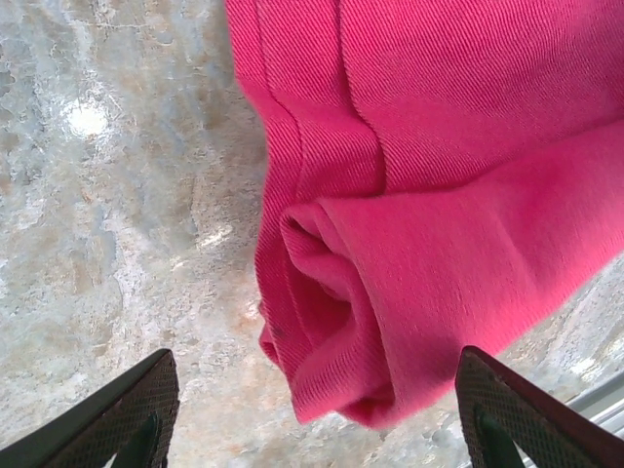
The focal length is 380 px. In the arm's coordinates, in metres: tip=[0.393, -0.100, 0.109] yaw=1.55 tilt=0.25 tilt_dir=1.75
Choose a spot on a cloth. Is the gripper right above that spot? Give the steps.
Cloth: at (445, 187)
Where the gripper would land: (276, 252)
Offset right in the picture ≈ 0.072 m
Offset up in the picture ≈ 0.022 m
Picture right, in the arm's axes = (cos(yaw), sin(yaw)) = (cos(1.55), sin(1.55)) = (0.021, 1.000)
Picture up, in the arm's axes = (-sin(yaw), cos(yaw)) = (-1.000, 0.021)
Move = offset right * picture right + offset up * picture up = 0.072 * (0.021, 1.000) + 0.022 * (-1.000, 0.021) = (-0.020, 0.072) m
Goal = tip + move = (0.393, -0.100) + (-0.020, 0.072) = (0.373, -0.028) m
Length of the move = sqrt((-0.020)^2 + 0.072^2) = 0.075 m
Lined up (within 0.02 m)? 0.075 >= 0.02, so no
